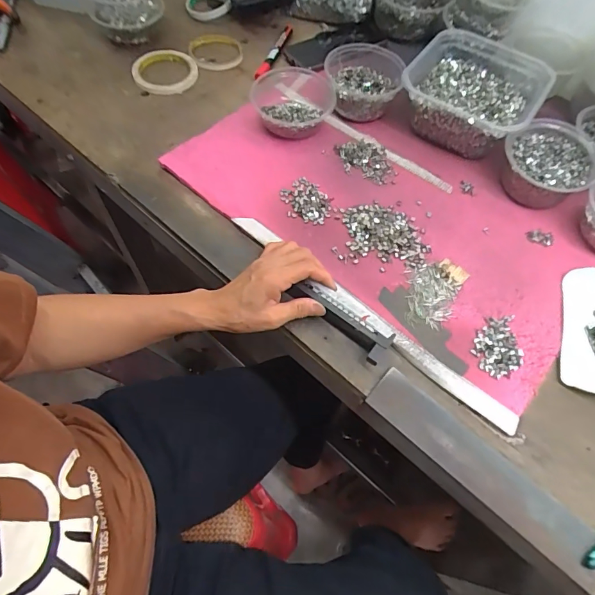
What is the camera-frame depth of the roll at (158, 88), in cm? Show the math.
Edges: (131, 72), (198, 72)
Actual size parallel to the image plane ≈ 10.5 cm
Size in the image = 198 - 131 = 67 px
Focal length ≈ 420 px
Depth = focal length × actual size / size in the image = 420 × 10.5 / 67 = 65.8 cm
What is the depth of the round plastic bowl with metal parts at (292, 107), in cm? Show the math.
Edges: (250, 101), (336, 101)
Actual size parallel to the image plane ≈ 12.3 cm
Size in the image = 336 - 250 = 86 px
Depth = focal length × actual size / size in the image = 420 × 12.3 / 86 = 60.1 cm
